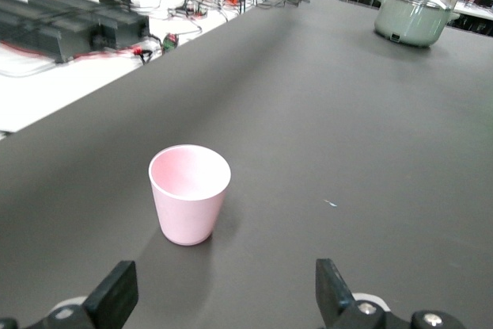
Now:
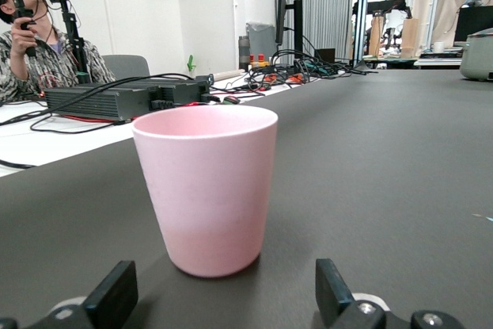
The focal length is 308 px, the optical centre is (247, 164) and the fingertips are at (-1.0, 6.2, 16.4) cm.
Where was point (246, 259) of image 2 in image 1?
[207, 234]
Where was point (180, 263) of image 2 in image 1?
[170, 235]
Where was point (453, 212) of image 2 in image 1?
[316, 198]
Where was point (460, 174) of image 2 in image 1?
[331, 166]
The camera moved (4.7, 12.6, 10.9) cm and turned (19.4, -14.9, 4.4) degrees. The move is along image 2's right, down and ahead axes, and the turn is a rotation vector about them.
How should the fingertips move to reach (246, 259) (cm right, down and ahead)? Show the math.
Same point in image 1: (207, 234)
Lens distortion: small
With the camera's turn undone = (207, 234) rotated by (-19.4, 14.9, -4.4) degrees = (299, 359)
Shift in y = 359 - 259 = 100 px
Pixels from centre = 359 - 164 = 195 px
Depth = (focal length * move down - pixels from centre * move ahead) / shift = (308 * 12.6 - 195 * 10.9) / 100 = (3880.8 - 2125.5) / 100 = 1755.3 / 100 = 17.6 cm
Right of the camera = (x - centre x) * depth / focal length = (246 - 247) * 17.6 / 308 = -0.1 cm
Down from the camera = (y - centre y) * depth / focal length = (259 - 164) * 17.6 / 308 = 5.4 cm
Offset = (right, down, depth) - fingertips = (-0.1, 5.4, 17.6) - (-1.0, 6.2, 16.4) = (0.9, -0.8, 1.2) cm
If I closed now, would that point be between the fingertips? maybe
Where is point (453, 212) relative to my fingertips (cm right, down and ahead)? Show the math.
Same point in image 1: (316, 198)
Lens distortion: small
With the camera's turn undone = (316, 198) rotated by (-19.4, 14.9, -4.4) degrees = (429, 313)
Shift in y = 313 - 212 = 101 px
Pixels from centre = 313 - 164 = 149 px
Depth = (focal length * move down - pixels from centre * move ahead) / shift = (308 * 12.6 - 149 * 10.9) / 101 = (3880.8 - 1624.1) / 101 = 2256.7 / 101 = 22.3 cm
Right of the camera ≈ 15.1 cm
Down from the camera ≈ 3.5 cm
Offset = (right, down, depth) - fingertips = (15.1, 3.5, 22.3) - (-1.0, 6.2, 16.4) = (16.1, -2.7, 5.9) cm
If I closed now, would that point be between the fingertips? no
